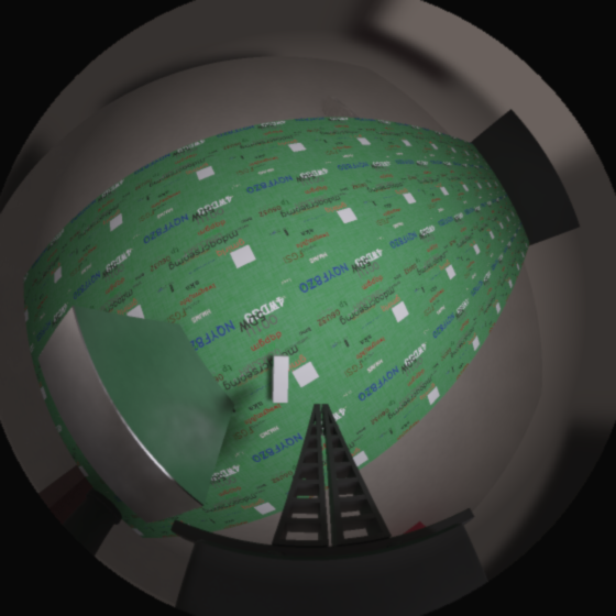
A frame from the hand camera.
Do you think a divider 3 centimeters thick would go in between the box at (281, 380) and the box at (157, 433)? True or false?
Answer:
true
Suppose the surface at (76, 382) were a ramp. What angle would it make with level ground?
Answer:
about 0°
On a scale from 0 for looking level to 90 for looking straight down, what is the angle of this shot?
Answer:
about 75°
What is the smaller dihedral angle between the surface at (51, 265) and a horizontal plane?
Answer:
about 0°
